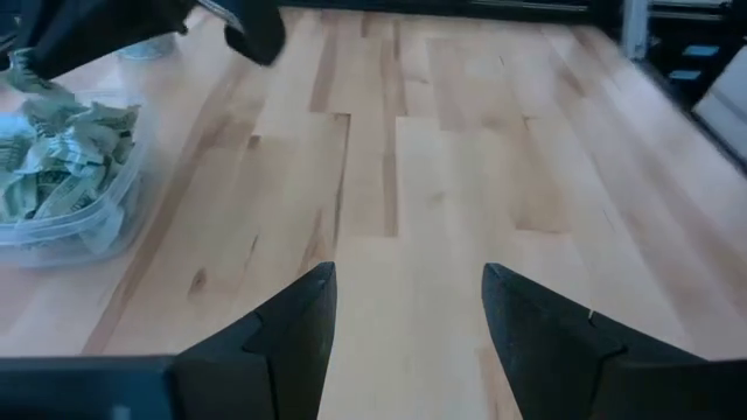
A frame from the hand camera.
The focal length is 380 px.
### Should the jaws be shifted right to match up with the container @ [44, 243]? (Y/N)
N.

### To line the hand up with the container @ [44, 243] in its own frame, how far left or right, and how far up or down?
21.0 centimeters to the left, then 3.8 centimeters down.

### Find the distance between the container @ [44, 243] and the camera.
~22.5 centimeters.

